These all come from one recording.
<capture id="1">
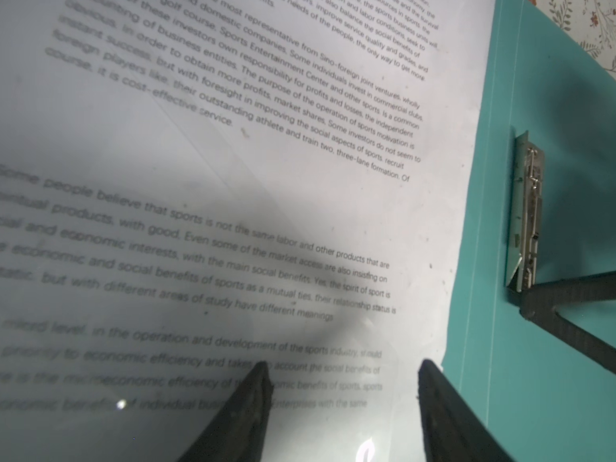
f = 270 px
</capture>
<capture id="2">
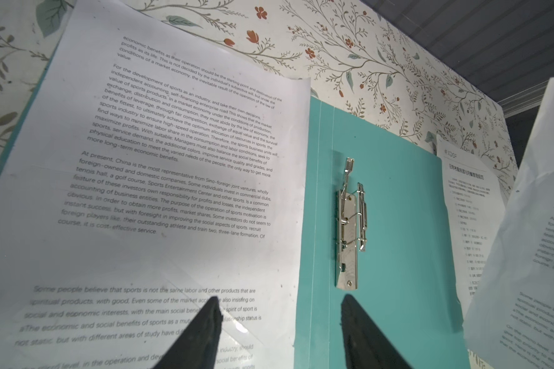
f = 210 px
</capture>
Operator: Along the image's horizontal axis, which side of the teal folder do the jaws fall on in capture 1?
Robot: Left
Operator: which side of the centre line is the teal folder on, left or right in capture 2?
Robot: Right
